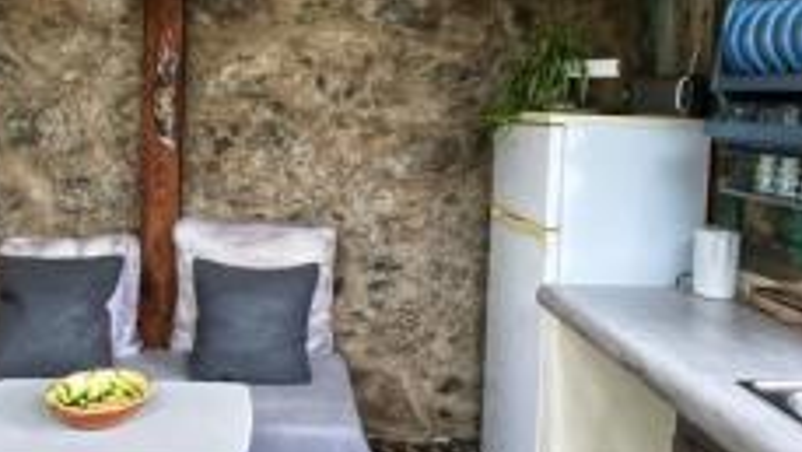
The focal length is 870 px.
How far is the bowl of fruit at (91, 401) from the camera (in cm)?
234.6
